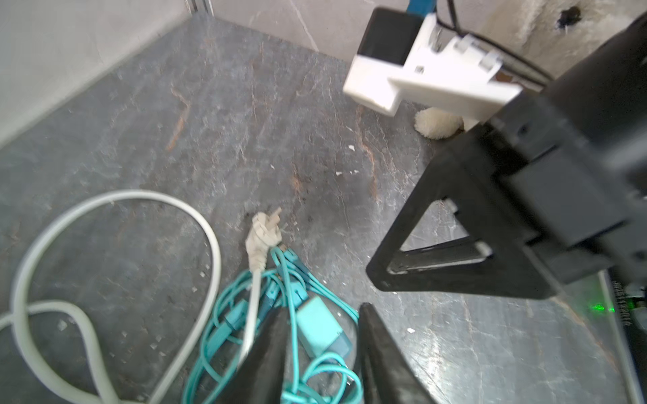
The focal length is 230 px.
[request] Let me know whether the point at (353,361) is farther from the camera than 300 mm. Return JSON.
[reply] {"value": false}
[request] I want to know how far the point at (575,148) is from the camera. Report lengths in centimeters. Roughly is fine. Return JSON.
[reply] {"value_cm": 7}
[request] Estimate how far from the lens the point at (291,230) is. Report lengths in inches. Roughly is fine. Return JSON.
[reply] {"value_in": 10}
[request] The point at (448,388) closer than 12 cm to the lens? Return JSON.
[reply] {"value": false}
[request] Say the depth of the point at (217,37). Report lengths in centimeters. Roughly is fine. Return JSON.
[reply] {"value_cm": 41}
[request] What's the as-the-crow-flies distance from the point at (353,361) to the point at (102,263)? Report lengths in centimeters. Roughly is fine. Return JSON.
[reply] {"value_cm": 25}
